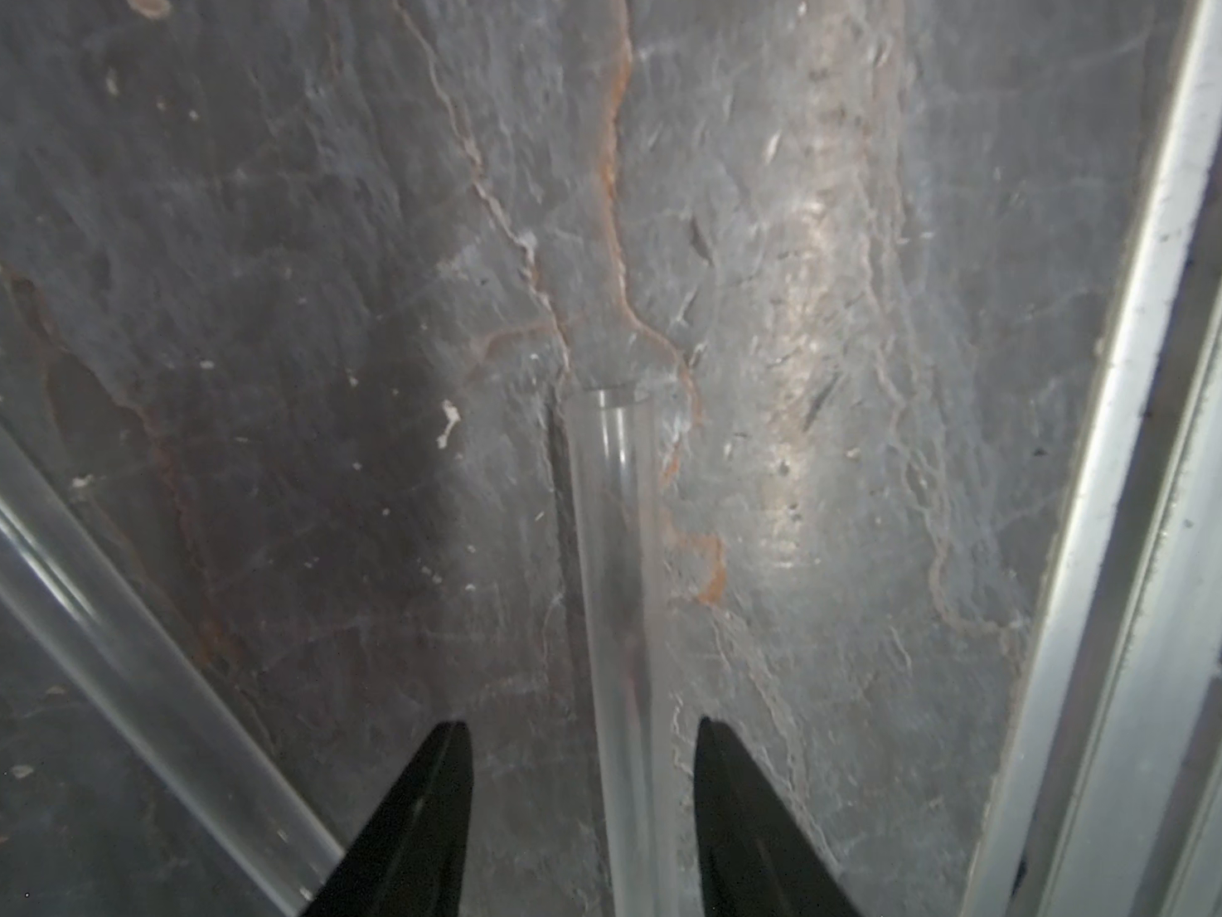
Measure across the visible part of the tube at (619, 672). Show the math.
Actual size ~ 1.6 cm
Endpoints: (591, 674), (667, 669)
Size in the image = sqrt((667 - 591)**2 + (674 - 669)**2) = 76 px
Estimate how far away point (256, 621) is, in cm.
11.0
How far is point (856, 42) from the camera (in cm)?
8.5
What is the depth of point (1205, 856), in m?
0.128
